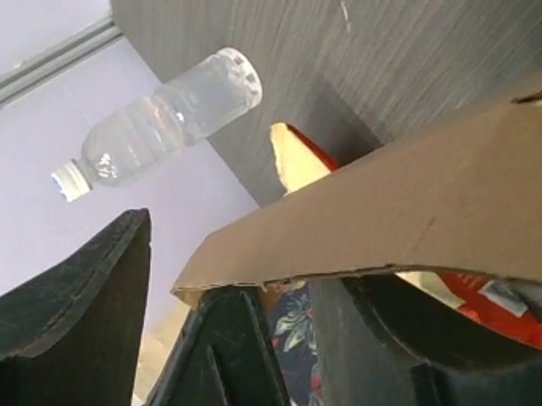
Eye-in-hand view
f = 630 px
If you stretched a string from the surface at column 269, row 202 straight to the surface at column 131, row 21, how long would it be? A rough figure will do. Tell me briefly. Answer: Best guess: 0.29 meters.
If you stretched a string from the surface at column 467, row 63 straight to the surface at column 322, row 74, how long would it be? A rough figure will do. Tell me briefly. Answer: Best guess: 0.16 meters.
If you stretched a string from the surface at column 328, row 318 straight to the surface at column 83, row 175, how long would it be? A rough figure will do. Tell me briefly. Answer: Best guess: 0.44 meters.
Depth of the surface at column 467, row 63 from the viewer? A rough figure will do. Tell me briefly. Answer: About 0.36 meters from the camera.
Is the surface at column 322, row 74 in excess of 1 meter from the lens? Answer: No.
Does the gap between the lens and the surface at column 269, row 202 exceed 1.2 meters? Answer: No.
